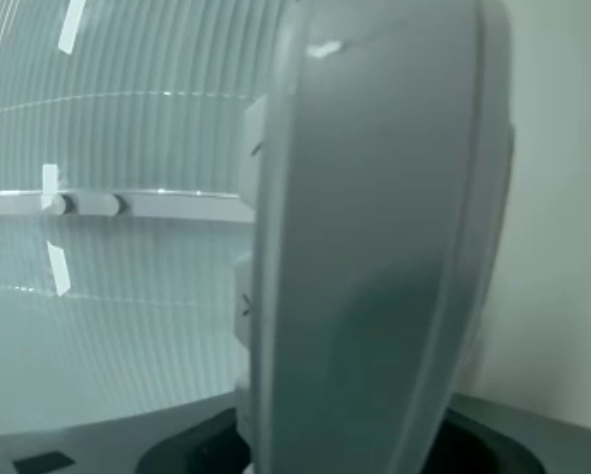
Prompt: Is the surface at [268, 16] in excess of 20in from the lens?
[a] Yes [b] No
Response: b

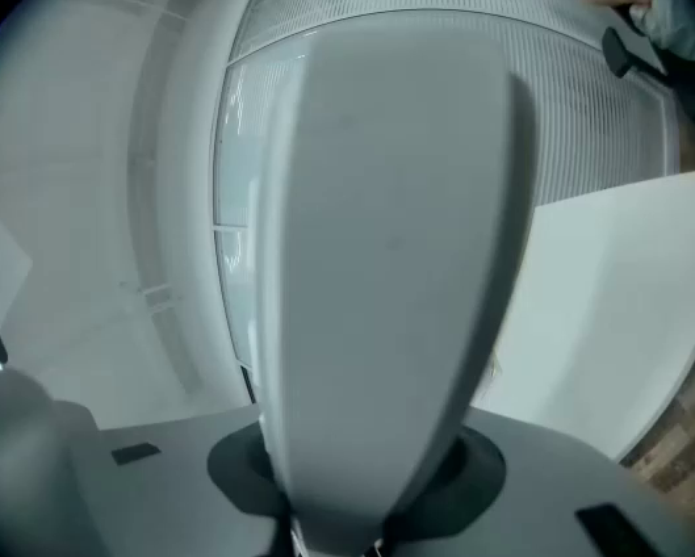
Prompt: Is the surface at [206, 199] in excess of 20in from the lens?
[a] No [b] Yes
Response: a

